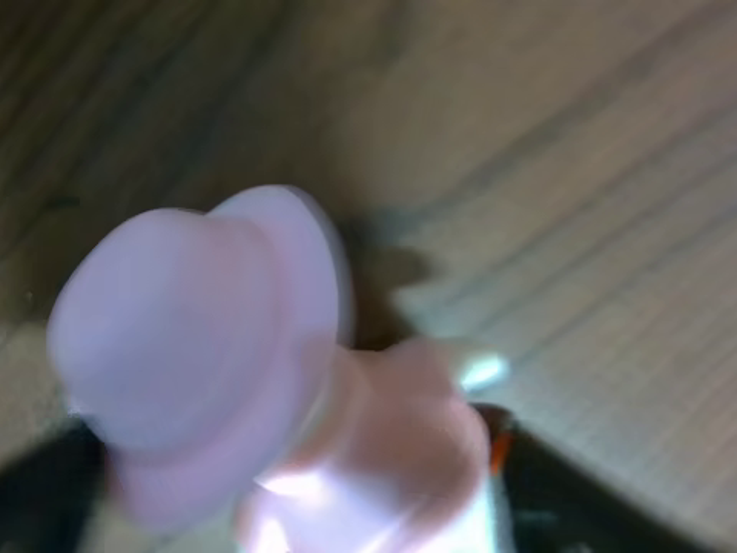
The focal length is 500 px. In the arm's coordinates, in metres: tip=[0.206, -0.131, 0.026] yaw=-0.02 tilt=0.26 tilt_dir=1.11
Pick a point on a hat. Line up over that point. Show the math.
Hat: pixel (206, 354)
Spot straight below the gripper: (279, 375)
Offset right in the image ≈ -0.017 m
Offset up in the image ≈ 0.019 m
Image right, in the arm's axes = (cos(yaw), sin(yaw)) = (cos(-0.02), sin(-0.02)) = (1.000, -0.020)
Image up, in the arm's axes = (-sin(yaw), cos(yaw)) = (0.020, 1.000)
Move = offset right × image right + offset up × image up = -0.017 × (1.000, -0.020) + 0.019 × (0.020, 1.000) = (-0.017, 0.019) m
Goal = tip + move = (0.206, -0.131) + (-0.017, 0.019) = (0.189, -0.112) m
Distance to move = √((-0.017)² + 0.019²) = 0.025 m
Lined up before moving (within 0.02 m)? 0.025 ≥ 0.02, so no
